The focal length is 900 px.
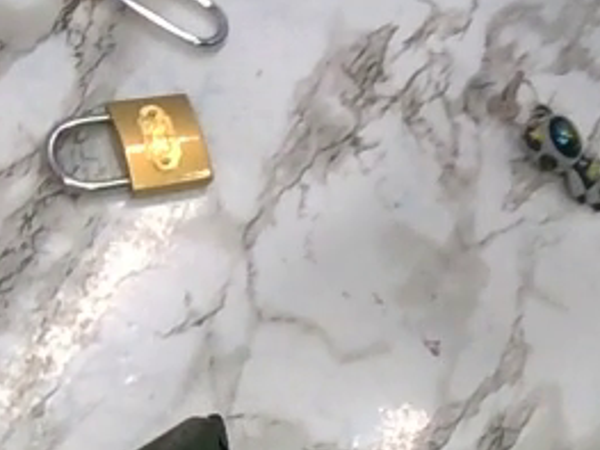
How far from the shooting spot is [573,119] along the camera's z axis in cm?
44.3

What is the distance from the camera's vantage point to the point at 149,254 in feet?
1.155

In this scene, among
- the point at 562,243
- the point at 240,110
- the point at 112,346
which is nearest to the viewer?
the point at 112,346

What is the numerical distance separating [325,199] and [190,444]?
0.254 m

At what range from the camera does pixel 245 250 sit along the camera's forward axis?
1.197 feet

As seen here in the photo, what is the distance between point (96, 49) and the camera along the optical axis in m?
0.377

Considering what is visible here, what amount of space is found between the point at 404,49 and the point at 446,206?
0.258ft

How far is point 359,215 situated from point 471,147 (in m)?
0.070

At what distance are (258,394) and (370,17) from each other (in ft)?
0.609

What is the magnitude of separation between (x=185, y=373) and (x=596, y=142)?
0.239 m

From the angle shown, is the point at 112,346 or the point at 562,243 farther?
the point at 562,243

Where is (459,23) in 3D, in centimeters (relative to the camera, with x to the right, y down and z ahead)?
(7.8, -9.7, 44.1)

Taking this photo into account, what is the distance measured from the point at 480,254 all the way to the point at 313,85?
4.08 inches

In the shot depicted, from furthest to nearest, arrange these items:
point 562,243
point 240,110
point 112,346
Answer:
point 562,243 > point 240,110 > point 112,346

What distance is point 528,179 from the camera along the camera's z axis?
1.381 ft

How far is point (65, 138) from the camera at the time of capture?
14.17 inches

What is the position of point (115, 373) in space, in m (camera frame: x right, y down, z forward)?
(-0.065, 0.054, 0.332)

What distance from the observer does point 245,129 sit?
384mm

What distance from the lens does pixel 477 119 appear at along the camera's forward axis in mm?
424

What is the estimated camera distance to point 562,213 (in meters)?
0.421

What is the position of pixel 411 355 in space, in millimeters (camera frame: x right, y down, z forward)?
(46, 54, 369)

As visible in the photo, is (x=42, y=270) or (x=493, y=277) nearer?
(x=42, y=270)

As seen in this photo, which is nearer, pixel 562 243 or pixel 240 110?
pixel 240 110
